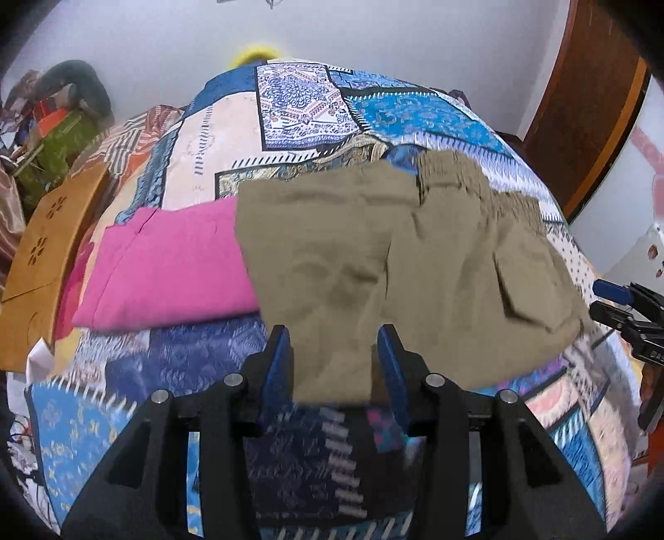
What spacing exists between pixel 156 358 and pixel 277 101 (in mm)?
459

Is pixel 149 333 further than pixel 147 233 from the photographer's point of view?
No

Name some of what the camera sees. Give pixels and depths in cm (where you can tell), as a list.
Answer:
- wooden door (585, 99)
- folded pink garment (165, 270): 19.9 cm
- olive-khaki pants (373, 258): 15.6 cm
- orange board (45, 249)

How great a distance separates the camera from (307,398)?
0.407 feet

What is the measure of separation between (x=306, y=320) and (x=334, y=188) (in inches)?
3.95

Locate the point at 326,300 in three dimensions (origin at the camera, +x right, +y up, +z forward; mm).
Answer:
(-4, -19, 147)

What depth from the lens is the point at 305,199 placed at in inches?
7.06

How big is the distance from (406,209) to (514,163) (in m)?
0.32

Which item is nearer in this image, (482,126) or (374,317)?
(374,317)

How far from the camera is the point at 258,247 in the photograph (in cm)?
16.1

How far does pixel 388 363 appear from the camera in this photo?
0.09m

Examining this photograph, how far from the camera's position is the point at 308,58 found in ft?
3.28

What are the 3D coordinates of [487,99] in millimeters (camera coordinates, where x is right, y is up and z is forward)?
(1153, 1256, 1325)

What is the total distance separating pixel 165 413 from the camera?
0.180 ft

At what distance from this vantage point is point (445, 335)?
13.2cm

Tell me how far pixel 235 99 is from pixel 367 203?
16.21 inches

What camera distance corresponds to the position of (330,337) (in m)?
0.14

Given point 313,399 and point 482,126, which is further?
point 482,126
